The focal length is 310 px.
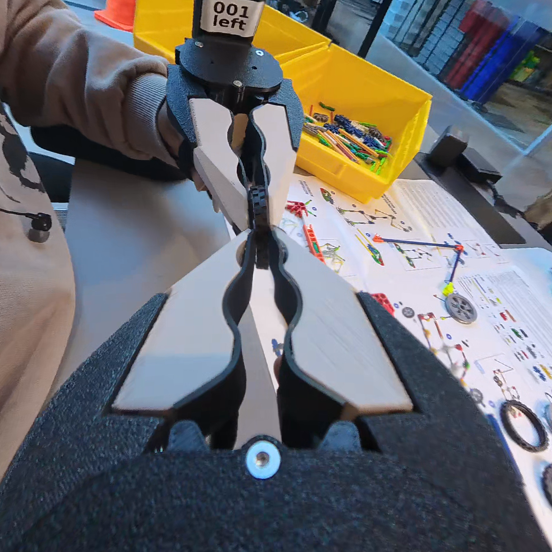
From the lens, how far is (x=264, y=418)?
23.2 cm

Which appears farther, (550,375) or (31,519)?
(550,375)

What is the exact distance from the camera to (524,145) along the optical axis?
3635 mm

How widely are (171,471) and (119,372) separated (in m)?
0.029

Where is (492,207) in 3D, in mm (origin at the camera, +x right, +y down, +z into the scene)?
(412, -132, 594)

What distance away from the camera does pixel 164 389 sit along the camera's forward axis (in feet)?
0.221

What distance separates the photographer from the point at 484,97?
13.496 feet

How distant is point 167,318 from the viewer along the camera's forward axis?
0.278 feet

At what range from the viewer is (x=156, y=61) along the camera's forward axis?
265mm

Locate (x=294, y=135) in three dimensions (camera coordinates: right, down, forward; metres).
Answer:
(0.011, -0.093, 0.197)

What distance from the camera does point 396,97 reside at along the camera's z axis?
0.572 metres

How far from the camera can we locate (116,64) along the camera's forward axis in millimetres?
261

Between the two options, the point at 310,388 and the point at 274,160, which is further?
the point at 274,160

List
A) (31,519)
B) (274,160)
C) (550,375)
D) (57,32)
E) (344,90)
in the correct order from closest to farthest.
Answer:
(31,519)
(274,160)
(57,32)
(550,375)
(344,90)

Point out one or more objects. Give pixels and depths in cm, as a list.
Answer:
- yellow bin (367,102): 59.3 cm
- tire (258,209): 15.8 cm

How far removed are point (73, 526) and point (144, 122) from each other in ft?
0.972

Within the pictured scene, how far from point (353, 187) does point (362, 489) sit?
42.3 centimetres

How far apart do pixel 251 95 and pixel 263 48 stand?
55.0cm
